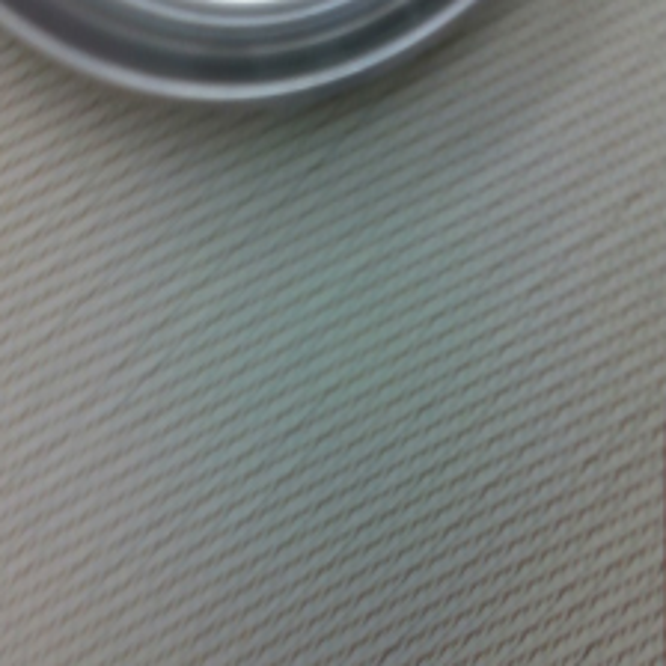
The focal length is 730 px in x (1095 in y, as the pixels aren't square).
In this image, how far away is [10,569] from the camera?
5.18 inches

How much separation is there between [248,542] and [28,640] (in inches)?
1.58

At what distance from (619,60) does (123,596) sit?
113 mm

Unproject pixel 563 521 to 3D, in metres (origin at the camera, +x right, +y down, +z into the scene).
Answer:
(0.040, 0.023, 0.133)

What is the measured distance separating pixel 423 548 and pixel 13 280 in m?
0.08

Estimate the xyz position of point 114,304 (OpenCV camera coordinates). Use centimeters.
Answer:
(-4.2, -0.4, 13.5)

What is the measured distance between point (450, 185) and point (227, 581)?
63 mm

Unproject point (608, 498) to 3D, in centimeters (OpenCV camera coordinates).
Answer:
(4.8, 2.0, 13.3)

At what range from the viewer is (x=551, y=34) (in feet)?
0.46

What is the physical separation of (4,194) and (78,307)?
20 mm

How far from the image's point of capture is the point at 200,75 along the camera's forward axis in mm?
134

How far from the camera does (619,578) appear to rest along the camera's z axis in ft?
0.43

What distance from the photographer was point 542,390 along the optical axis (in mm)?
135

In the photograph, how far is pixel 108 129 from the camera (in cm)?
13.7

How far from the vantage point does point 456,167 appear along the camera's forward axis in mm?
137

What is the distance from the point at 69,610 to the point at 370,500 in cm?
5.5

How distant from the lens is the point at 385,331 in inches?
5.31

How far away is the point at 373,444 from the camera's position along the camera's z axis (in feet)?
0.44
